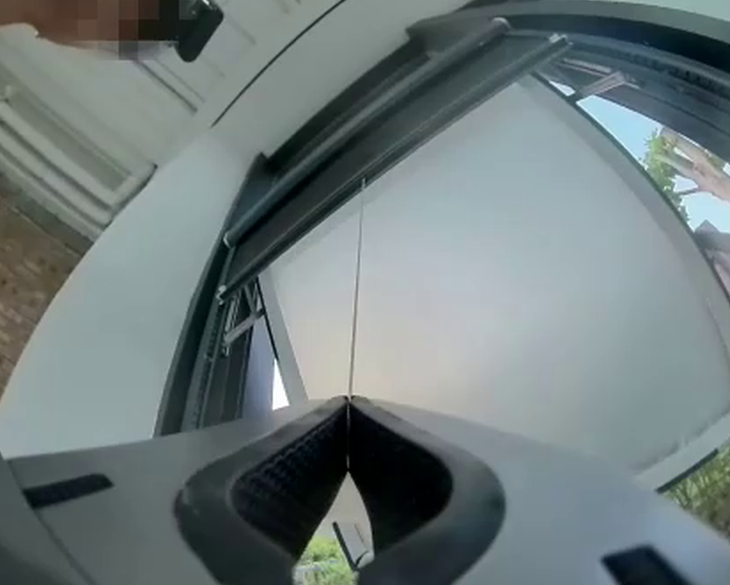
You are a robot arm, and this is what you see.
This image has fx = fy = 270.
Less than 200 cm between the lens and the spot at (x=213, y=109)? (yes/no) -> yes
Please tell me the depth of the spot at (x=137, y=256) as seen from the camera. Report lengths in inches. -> It's 18.5 in away.
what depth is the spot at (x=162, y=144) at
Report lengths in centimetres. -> It's 121.3 cm away.
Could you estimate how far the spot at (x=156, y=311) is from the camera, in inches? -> About 18.4 in.
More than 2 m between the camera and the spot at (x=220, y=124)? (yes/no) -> no
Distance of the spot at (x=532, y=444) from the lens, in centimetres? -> About 35.1 cm.
